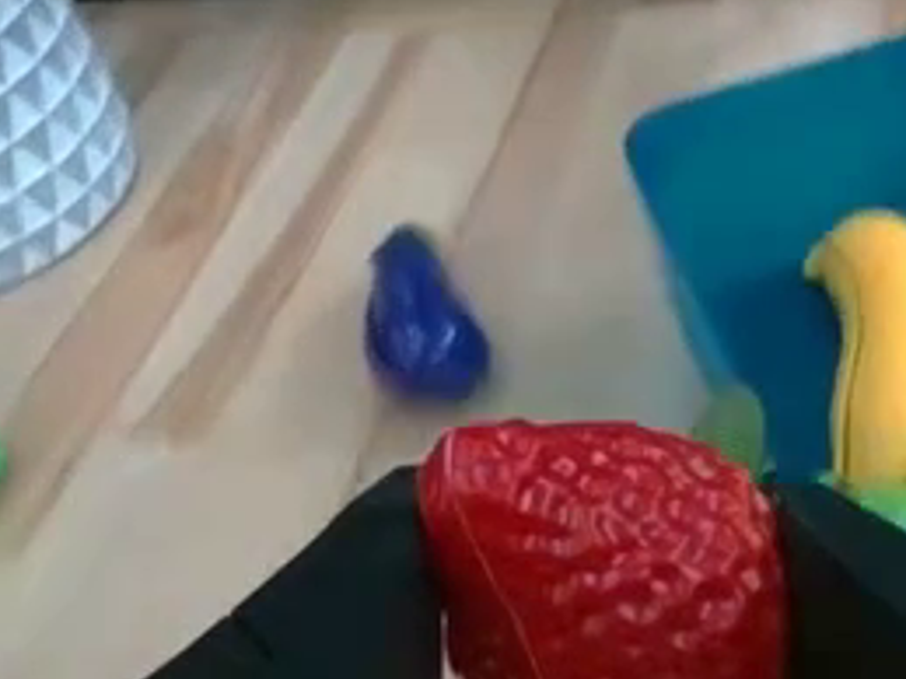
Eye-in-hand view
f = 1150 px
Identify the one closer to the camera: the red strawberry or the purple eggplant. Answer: red strawberry
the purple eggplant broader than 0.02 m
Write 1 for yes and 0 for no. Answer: 1
